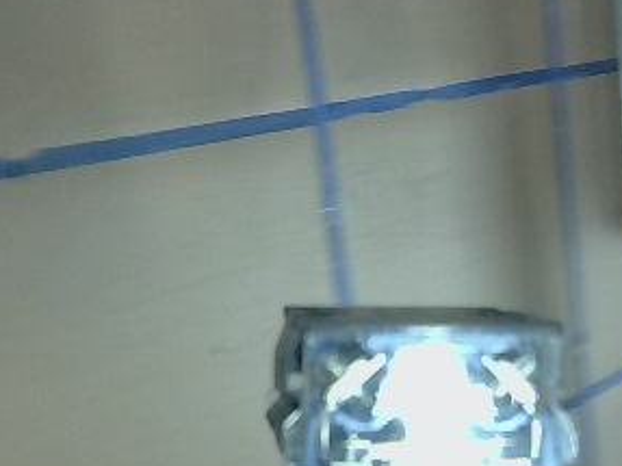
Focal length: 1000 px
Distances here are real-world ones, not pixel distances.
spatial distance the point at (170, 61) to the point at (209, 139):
0.043m
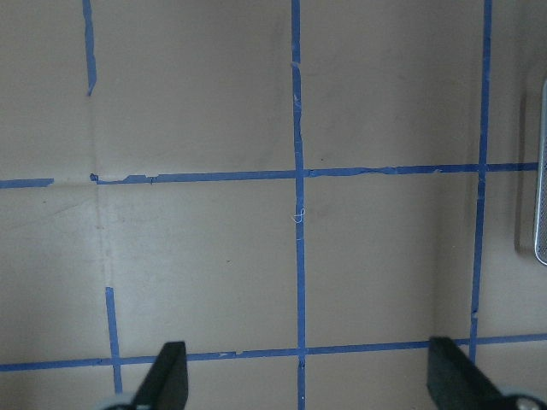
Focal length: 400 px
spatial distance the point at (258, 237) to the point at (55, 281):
0.263m
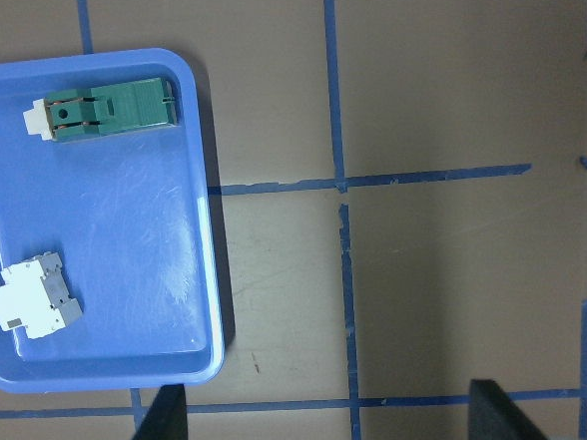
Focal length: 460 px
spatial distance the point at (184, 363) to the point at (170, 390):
0.365m
